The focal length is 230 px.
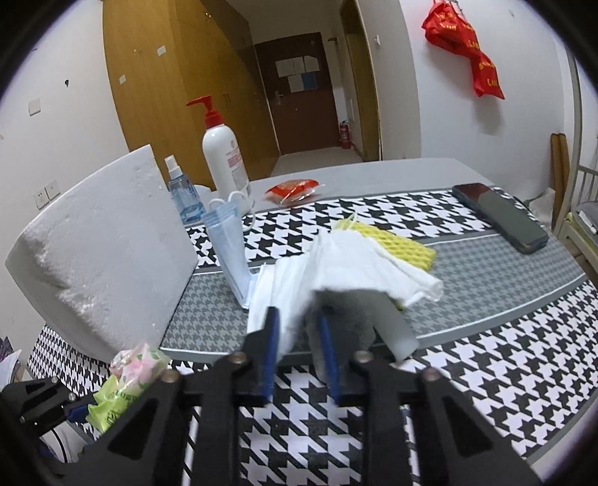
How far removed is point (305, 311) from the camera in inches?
4.85

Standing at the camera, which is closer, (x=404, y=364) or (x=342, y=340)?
(x=342, y=340)

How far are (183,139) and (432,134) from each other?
147.3cm

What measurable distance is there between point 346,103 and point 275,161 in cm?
146.4

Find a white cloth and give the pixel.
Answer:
[336,262]

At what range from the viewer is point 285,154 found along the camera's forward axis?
11.907 feet

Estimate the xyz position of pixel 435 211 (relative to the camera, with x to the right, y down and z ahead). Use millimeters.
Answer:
(181, -57, 263)

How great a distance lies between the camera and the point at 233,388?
6.5cm

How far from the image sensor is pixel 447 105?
856mm

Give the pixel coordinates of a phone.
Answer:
[501,217]

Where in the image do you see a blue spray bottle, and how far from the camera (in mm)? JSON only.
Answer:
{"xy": [183, 198], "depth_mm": 361}

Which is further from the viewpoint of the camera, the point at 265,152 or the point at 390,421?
the point at 265,152

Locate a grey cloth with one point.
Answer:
[351,318]

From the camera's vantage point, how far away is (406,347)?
130 millimetres

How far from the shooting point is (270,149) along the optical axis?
300.4cm

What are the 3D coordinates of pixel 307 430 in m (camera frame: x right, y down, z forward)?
(0.005, 0.109, 0.111)

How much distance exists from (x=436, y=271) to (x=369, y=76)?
2.66 m

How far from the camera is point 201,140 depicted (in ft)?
3.92

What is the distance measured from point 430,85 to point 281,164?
8.570ft

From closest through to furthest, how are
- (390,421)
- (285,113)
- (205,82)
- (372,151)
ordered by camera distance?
1. (390,421)
2. (205,82)
3. (372,151)
4. (285,113)

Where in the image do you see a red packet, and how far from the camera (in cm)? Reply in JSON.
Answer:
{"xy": [292, 189], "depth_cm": 33.5}

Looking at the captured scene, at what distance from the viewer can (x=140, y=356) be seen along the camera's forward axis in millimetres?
105

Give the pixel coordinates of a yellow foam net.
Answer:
(396,243)
